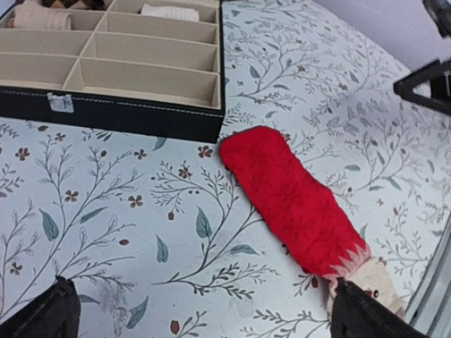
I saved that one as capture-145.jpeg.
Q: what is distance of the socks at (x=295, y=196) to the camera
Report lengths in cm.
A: Around 29.8 cm.
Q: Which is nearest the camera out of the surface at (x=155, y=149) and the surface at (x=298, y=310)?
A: It looks like the surface at (x=298, y=310) is nearer.
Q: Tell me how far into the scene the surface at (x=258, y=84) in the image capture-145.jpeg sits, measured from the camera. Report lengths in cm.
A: It's about 41.4 cm away.
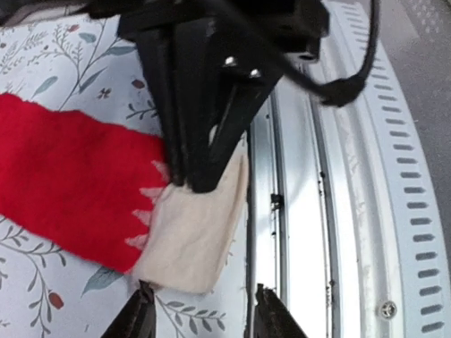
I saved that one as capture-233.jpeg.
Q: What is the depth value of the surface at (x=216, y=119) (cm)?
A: 15.2 cm from the camera.
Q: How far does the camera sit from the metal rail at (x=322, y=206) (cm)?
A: It's roughly 17.2 cm from the lens.
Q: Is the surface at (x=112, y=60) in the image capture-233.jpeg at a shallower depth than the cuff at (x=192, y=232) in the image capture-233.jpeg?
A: No
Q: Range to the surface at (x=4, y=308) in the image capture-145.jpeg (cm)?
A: Depth: 18.8 cm.
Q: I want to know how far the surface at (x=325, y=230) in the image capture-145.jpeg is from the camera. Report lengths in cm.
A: Estimated at 28.4 cm.
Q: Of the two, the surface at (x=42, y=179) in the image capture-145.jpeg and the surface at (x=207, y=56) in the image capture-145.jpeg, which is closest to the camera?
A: the surface at (x=42, y=179) in the image capture-145.jpeg
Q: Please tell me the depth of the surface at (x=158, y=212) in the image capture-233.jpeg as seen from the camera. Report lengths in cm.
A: Depth: 15.0 cm.
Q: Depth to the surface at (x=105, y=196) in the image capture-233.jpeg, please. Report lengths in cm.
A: Estimated at 15.9 cm.
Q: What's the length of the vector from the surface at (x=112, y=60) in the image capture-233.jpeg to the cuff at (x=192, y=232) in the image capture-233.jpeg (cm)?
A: Looks like 15.5 cm.
